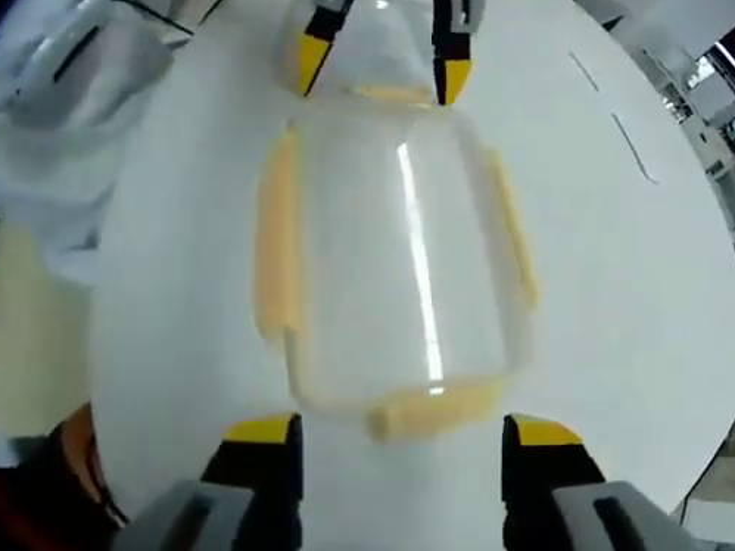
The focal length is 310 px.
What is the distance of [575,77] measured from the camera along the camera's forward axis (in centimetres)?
29.8

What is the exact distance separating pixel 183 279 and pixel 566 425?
0.771ft

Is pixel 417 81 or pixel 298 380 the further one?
pixel 417 81

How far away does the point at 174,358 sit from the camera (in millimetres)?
126

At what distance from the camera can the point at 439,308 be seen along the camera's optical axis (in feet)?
0.51

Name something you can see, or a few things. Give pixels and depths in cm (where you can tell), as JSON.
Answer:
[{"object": "box", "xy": [399, 273], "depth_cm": 15.9}, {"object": "sleeve", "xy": [46, 89]}]

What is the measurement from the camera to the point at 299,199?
0.16 metres

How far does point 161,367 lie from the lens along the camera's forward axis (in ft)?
0.40

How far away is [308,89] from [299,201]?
3.62 inches

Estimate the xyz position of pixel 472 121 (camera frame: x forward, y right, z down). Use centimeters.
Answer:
(20.7, 7.7, -11.9)

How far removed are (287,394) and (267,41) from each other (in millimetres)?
271

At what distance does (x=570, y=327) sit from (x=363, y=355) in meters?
0.14

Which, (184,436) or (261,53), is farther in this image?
(261,53)

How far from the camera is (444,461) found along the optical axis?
5.19 inches

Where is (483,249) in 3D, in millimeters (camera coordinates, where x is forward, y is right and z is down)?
(172, 68, -15)

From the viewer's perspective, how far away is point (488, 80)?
234 millimetres

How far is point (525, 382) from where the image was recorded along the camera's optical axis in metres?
0.15

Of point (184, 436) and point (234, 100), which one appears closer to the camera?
point (184, 436)
